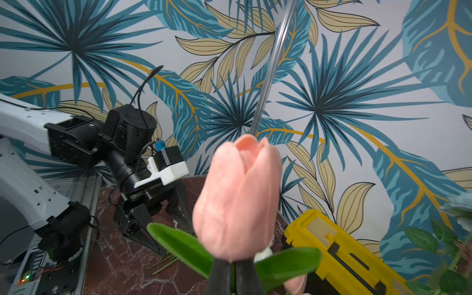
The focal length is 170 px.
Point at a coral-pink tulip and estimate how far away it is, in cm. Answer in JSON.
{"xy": [237, 199], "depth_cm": 5.9}
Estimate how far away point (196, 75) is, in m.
0.697
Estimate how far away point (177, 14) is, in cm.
57.1
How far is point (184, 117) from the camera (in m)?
0.761
